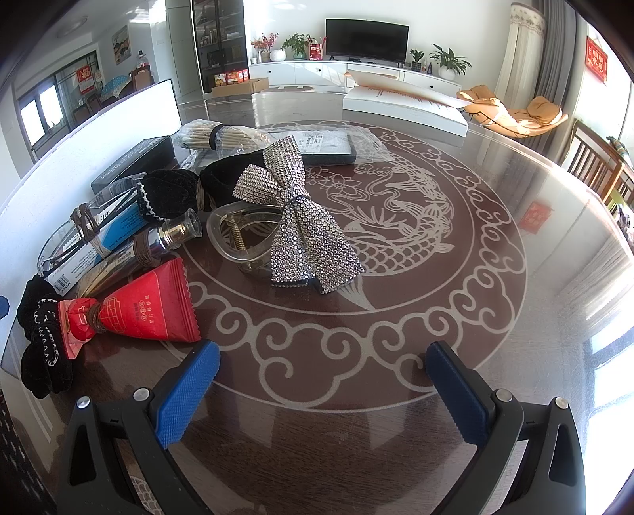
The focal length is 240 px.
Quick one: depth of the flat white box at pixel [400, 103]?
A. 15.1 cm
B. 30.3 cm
B
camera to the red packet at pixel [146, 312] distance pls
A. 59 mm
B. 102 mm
B
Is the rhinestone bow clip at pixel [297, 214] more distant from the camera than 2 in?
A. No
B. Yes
B
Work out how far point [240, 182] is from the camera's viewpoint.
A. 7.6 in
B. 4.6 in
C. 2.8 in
B
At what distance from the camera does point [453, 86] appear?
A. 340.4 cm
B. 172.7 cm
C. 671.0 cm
B
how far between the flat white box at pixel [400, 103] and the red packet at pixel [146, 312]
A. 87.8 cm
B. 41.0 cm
B
